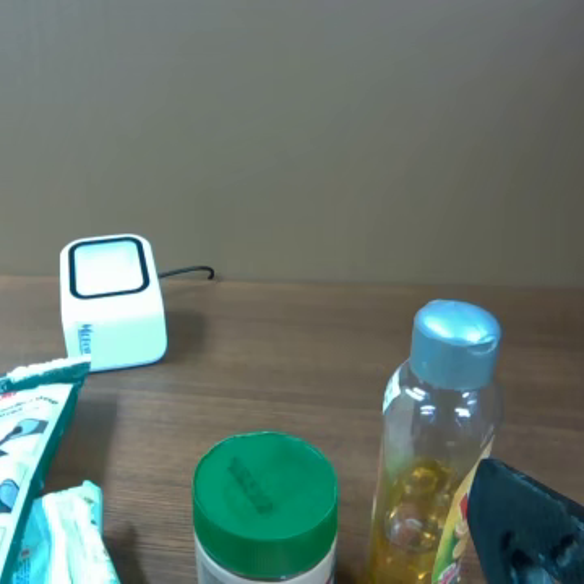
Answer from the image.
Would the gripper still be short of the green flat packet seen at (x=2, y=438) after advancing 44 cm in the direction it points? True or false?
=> False.
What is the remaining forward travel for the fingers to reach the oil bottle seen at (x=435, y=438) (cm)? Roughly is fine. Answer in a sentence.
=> Along the gripper's pointing direction, the oil bottle seen at (x=435, y=438) lies ahead of the fingertips by 9 cm.
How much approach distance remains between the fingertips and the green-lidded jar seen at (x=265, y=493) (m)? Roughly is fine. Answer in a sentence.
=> Along the gripper's pointing direction, the green-lidded jar seen at (x=265, y=493) lies ahead of the fingertips by 0.10 m.
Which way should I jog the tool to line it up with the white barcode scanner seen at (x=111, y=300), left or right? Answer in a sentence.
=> To line up with the white barcode scanner seen at (x=111, y=300), the gripper must shift left.
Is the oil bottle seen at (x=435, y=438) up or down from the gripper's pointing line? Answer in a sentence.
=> In gripper coordinates, pointing straight at the oil bottle seen at (x=435, y=438) requires the gripper to move down.
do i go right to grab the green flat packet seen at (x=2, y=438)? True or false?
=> False.
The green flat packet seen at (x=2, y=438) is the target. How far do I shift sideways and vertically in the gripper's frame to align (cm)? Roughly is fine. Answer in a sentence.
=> Aligning the claw with the green flat packet seen at (x=2, y=438) in the tool frame takes 14 cm to the left and 15 cm down.
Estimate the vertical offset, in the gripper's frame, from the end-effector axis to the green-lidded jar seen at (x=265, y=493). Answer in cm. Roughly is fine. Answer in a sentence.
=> The up/down move of the end effector in its own frame that lines it up with the green-lidded jar seen at (x=265, y=493) is 10 cm down.
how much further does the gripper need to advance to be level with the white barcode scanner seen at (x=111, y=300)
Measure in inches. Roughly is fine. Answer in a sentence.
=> Looking down the gripper's axis, the fingertips are behind the white barcode scanner seen at (x=111, y=300) by 14 in.
